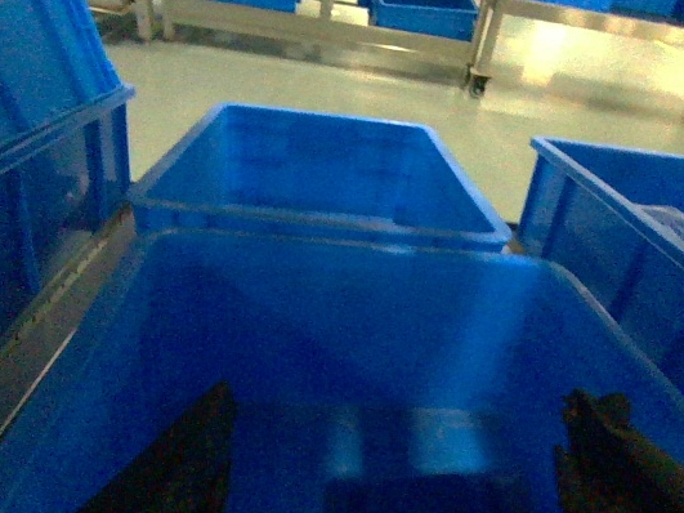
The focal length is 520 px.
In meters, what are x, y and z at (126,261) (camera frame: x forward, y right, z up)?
(0.337, -0.137, -0.003)

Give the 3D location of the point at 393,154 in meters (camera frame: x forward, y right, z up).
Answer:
(0.817, 0.081, 0.158)

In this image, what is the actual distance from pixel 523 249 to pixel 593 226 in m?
0.202

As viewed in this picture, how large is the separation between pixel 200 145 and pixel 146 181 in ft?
0.624

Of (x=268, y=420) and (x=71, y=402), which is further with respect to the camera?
(x=268, y=420)

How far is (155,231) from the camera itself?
37.4 cm

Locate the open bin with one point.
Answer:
(165, 355)

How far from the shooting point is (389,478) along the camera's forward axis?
399 millimetres

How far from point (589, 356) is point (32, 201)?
53.2 cm

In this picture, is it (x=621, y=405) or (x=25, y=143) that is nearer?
(x=621, y=405)

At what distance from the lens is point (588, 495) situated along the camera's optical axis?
8.2 centimetres

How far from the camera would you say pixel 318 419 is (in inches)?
17.40

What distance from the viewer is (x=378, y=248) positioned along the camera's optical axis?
1.300ft

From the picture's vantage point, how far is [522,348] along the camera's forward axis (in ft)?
1.391

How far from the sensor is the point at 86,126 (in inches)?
25.90

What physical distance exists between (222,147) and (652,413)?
0.656 meters

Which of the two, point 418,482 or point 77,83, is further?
point 77,83

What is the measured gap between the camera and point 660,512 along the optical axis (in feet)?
0.218
